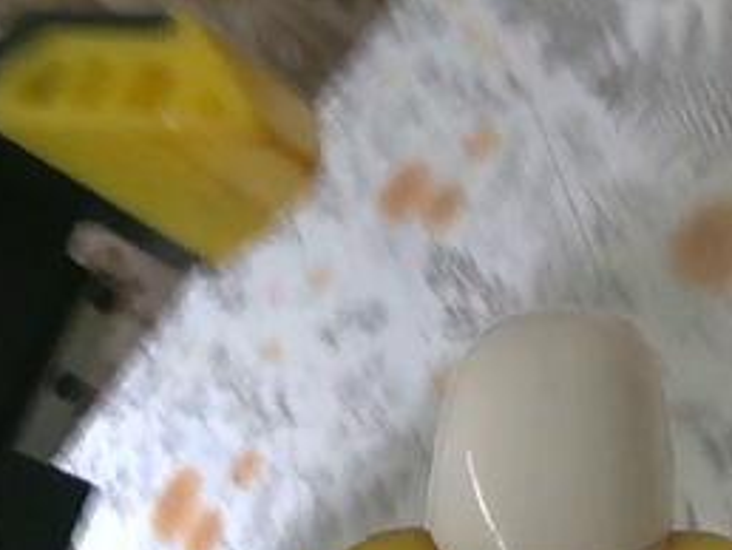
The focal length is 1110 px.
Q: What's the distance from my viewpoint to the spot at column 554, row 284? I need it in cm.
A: 47.6 cm
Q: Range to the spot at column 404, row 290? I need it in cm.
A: 55.5 cm
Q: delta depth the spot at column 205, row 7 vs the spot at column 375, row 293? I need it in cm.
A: 17.9 cm
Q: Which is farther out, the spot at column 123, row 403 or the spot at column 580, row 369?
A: the spot at column 123, row 403
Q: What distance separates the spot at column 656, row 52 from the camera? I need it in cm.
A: 49.8 cm
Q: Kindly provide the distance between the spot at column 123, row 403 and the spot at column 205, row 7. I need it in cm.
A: 26.3 cm
